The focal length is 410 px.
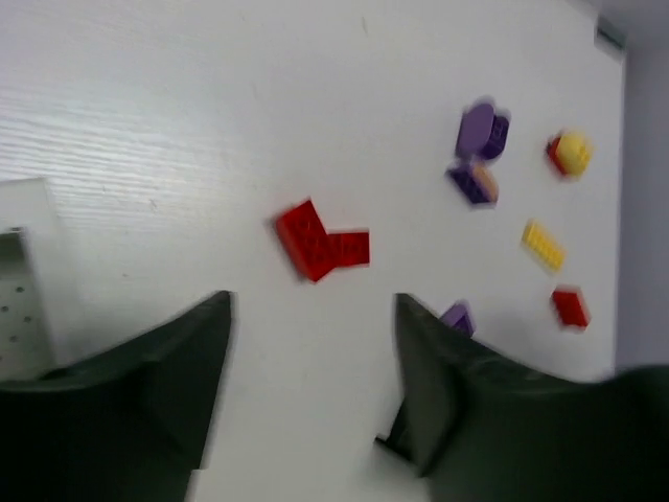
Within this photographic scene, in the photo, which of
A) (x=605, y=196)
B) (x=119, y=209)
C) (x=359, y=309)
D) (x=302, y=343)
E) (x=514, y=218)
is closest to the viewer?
(x=119, y=209)

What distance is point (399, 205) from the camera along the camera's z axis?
0.421 m

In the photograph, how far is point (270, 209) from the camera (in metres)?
0.339

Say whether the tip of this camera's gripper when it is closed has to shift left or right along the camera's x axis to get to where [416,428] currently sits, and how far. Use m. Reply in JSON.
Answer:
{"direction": "right", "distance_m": 0.031}

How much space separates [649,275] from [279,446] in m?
0.744

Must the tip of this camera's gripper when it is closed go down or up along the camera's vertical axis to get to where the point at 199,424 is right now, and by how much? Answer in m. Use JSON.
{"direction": "down", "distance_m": 0.031}

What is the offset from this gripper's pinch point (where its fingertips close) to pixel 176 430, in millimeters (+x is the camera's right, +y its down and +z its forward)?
(-31, 25, -52)

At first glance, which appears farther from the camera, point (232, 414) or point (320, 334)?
point (320, 334)

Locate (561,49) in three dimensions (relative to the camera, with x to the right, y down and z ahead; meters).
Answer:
(0.341, -0.297, 0.587)

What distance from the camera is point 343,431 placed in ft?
1.281

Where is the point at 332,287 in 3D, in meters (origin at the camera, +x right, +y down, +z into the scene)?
(0.006, 0.029, 0.378)

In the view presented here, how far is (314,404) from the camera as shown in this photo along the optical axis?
0.370 metres

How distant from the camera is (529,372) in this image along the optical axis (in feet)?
0.255

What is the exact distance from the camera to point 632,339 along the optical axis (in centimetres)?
75.6

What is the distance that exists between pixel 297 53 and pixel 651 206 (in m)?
0.727

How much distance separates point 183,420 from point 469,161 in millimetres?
447

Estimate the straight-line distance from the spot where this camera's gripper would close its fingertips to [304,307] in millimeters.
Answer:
214

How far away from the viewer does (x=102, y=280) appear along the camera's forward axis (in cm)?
27.2

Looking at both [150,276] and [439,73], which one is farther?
[439,73]

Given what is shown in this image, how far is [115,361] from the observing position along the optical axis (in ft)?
0.274

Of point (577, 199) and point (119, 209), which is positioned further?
point (577, 199)

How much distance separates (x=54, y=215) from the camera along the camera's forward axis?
25.5 cm

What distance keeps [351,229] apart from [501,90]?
0.963 feet

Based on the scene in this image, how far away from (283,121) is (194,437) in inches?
11.12

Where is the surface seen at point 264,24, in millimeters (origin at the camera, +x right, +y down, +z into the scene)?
(-50, -186, 329)

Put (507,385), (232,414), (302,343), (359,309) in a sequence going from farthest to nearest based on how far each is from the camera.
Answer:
1. (359,309)
2. (302,343)
3. (232,414)
4. (507,385)

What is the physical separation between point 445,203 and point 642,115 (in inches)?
22.21
